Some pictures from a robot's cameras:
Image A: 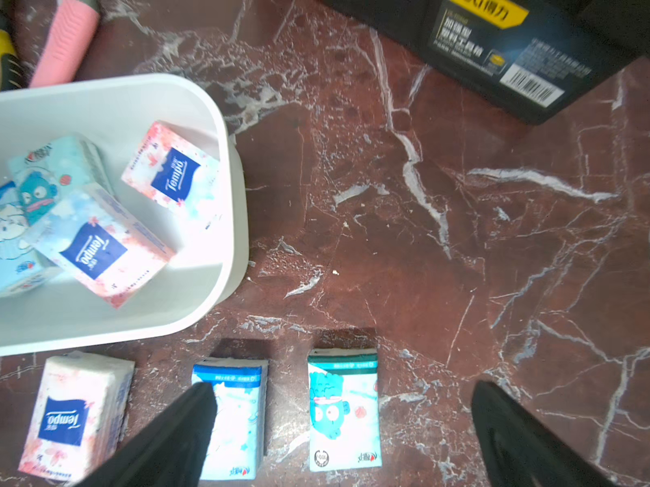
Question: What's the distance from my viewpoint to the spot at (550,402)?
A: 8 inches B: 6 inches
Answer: A

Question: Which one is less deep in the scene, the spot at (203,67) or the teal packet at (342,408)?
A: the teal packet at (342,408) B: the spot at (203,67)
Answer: A

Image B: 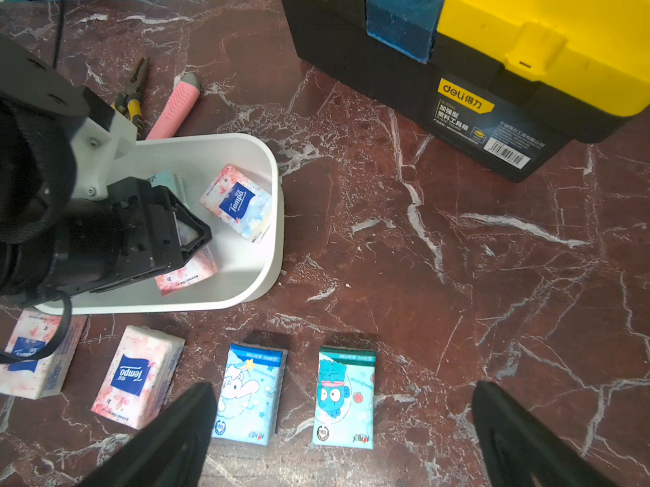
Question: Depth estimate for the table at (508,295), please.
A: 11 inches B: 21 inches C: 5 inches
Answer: A

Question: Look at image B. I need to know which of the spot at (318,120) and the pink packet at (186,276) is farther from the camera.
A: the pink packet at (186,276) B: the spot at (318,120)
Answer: B

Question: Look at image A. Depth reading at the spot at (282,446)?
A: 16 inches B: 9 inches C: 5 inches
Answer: B

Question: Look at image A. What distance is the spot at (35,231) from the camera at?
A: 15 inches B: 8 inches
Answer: B

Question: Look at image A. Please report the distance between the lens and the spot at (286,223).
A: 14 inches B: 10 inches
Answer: B

